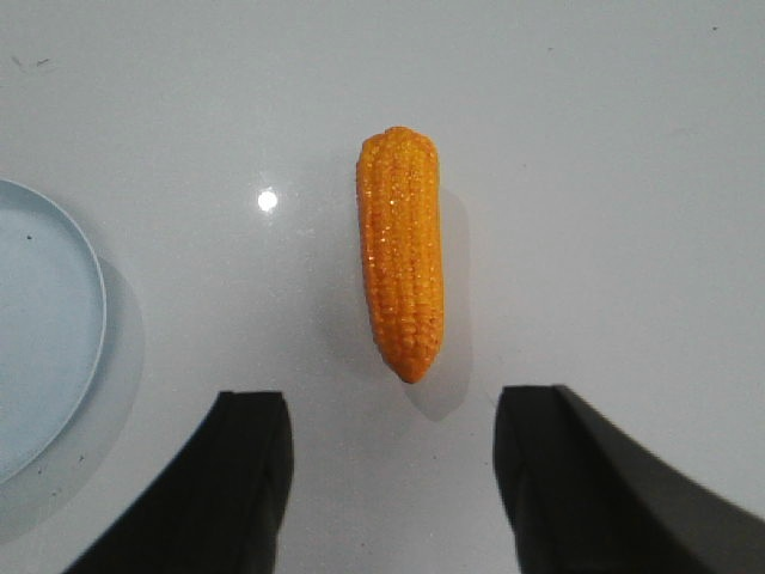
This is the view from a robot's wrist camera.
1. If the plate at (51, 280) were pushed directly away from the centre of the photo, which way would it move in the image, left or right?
left
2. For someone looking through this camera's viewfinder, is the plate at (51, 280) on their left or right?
left
